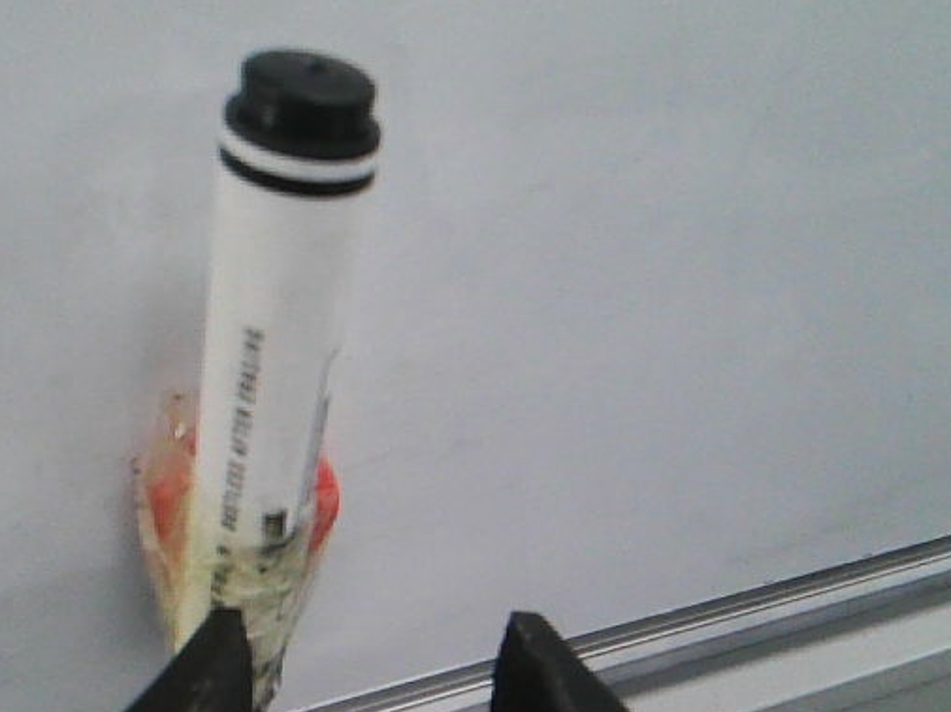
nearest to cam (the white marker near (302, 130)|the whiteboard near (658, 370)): white marker
